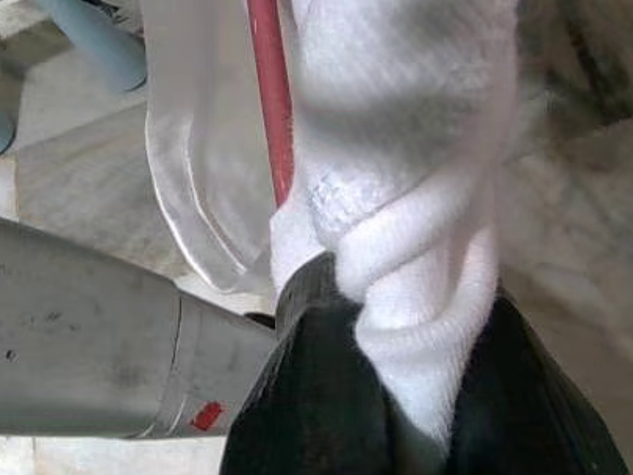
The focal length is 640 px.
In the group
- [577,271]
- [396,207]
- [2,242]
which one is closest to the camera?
[396,207]

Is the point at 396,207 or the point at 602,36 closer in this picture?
the point at 396,207

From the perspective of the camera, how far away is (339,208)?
0.209 feet

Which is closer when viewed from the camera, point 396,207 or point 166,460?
point 396,207

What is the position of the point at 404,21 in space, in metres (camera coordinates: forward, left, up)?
(0.056, -0.008, 0.019)

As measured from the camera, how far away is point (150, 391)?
0.298 m

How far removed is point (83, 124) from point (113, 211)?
0.211 m

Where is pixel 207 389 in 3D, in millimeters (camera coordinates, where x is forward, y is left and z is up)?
(323, 55, -77)

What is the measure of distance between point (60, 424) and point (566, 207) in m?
0.724

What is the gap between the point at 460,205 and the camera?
61mm

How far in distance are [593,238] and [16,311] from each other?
2.445ft

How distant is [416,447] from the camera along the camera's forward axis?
0.201ft

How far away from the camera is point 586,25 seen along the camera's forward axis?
2.889 ft

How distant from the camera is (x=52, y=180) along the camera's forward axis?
124.7 cm

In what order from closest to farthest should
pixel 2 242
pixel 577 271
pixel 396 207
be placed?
pixel 396 207 → pixel 2 242 → pixel 577 271

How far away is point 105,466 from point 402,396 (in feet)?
3.346

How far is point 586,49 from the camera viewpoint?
0.873 meters

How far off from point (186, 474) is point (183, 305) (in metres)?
0.702

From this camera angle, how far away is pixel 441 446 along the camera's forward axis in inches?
2.41

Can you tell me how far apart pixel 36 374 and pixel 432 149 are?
0.789 feet

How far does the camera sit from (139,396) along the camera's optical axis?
29.4 centimetres

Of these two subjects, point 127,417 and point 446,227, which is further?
point 127,417

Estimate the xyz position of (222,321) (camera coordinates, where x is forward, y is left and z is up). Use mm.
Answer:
(335, 49, -44)
